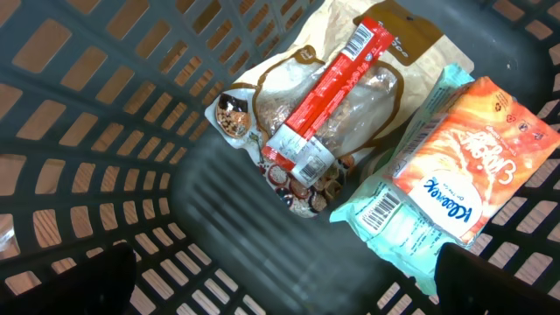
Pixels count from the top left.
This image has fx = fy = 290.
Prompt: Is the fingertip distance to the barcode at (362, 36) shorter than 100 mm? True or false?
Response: false

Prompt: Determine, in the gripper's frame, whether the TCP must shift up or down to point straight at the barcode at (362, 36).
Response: up

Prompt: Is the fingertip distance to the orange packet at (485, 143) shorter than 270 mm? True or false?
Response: true

